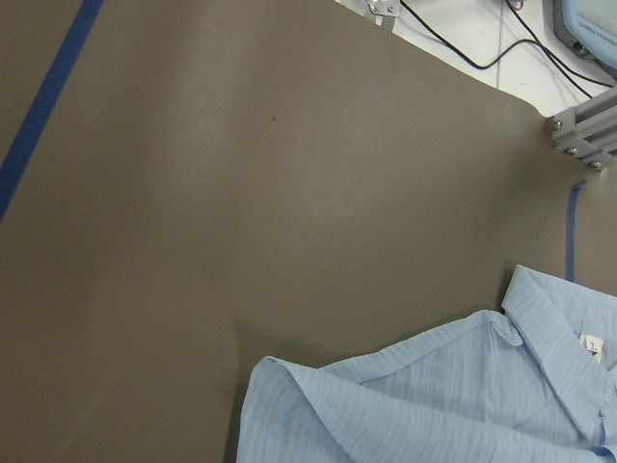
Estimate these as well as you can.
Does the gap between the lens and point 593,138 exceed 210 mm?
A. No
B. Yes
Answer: B
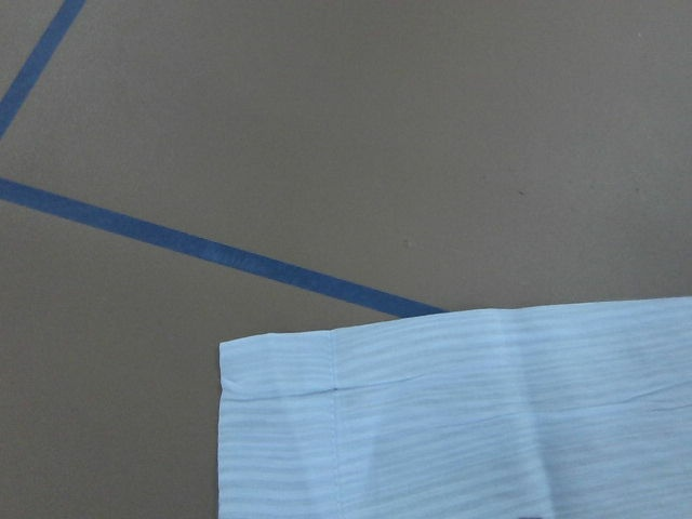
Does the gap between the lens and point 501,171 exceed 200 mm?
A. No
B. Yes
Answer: B
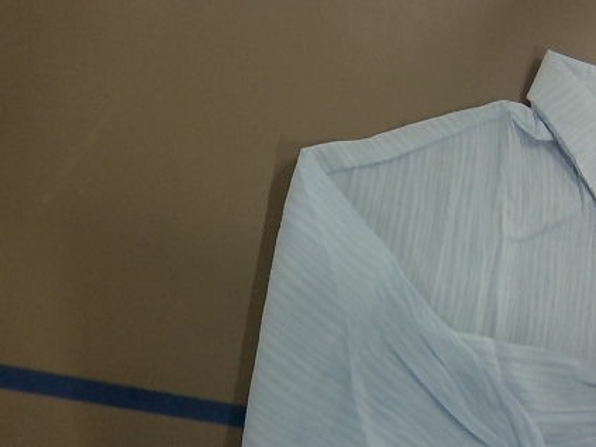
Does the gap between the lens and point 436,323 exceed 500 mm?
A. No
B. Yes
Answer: A
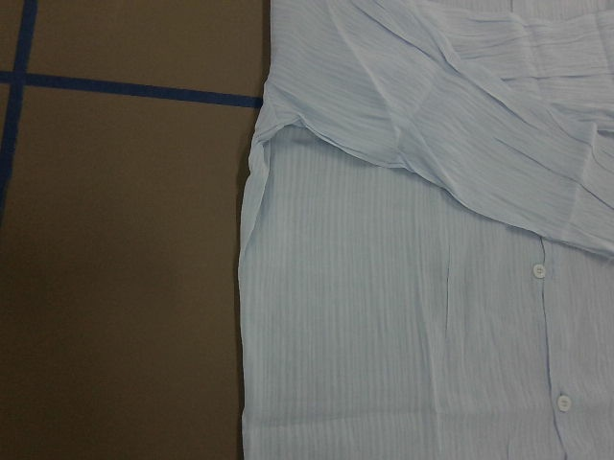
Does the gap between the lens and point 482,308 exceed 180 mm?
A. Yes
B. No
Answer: A
